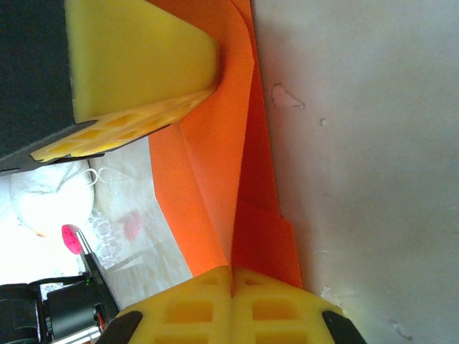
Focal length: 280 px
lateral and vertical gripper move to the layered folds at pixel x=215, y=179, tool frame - 0.2 in left / 1.2 in up
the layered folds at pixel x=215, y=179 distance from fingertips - 1.4 in
